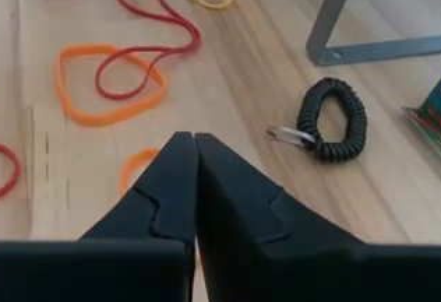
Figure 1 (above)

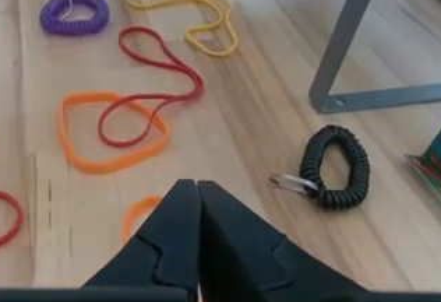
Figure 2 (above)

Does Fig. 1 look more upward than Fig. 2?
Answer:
no
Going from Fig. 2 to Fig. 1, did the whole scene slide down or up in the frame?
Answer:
up
